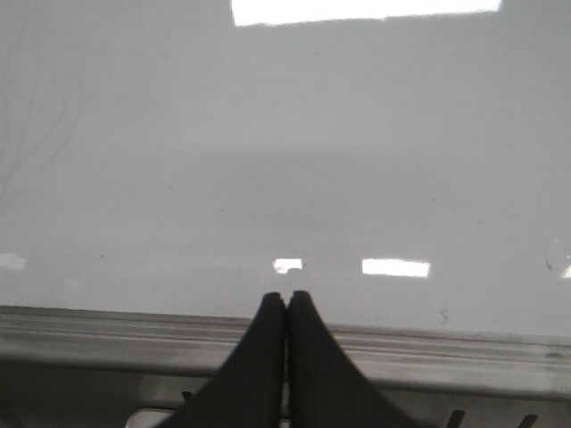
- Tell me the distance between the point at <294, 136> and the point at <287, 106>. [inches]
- 0.5 inches
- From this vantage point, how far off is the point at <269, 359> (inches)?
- 3.2 inches
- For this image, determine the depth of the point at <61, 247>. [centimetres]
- 17.1 centimetres
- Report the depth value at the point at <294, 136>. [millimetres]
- 167 millimetres
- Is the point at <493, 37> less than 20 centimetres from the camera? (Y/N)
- Y
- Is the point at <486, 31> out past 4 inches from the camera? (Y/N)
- Y
